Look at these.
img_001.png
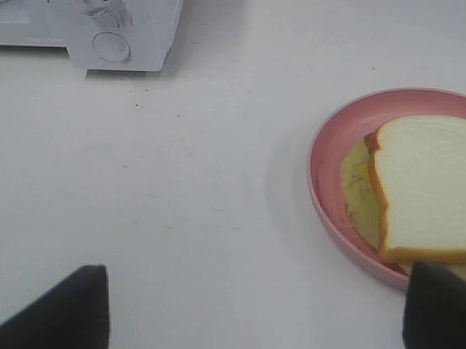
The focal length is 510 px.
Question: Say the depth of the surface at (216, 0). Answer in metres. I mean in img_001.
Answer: 0.631m

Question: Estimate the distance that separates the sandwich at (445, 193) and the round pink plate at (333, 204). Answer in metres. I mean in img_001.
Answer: 0.087m

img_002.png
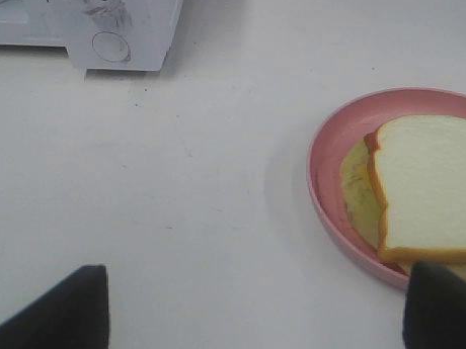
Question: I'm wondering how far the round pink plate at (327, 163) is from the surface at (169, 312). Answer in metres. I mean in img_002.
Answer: 0.183m

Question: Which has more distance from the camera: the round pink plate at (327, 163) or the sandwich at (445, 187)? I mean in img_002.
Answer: the round pink plate

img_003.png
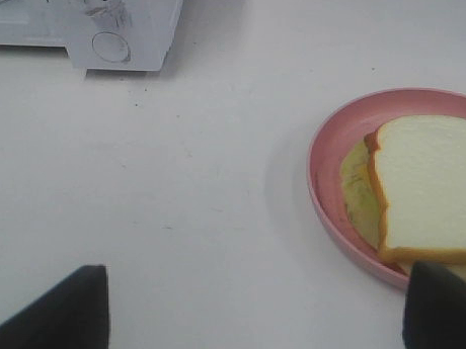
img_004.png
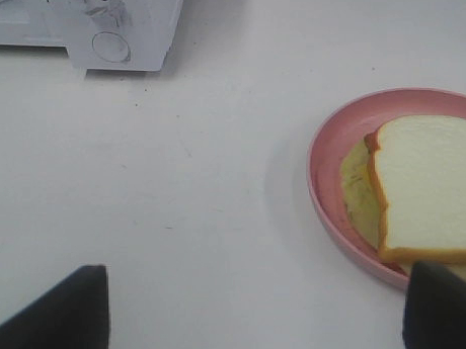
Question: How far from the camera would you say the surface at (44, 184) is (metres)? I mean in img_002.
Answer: 0.453m

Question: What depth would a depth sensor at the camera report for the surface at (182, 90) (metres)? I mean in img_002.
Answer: 0.526m

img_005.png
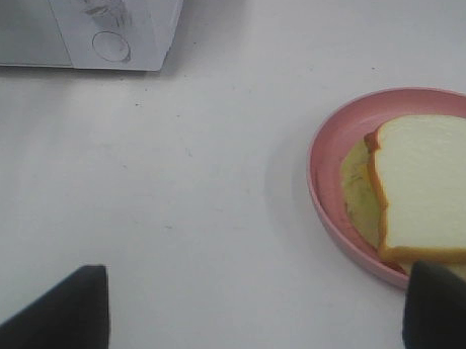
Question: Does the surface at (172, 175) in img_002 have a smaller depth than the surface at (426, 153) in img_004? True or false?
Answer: false

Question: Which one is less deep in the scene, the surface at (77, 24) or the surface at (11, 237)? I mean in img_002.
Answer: the surface at (11, 237)

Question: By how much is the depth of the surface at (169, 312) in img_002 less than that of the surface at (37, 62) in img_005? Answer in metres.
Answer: 0.162m

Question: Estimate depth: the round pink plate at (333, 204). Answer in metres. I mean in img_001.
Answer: 0.413m

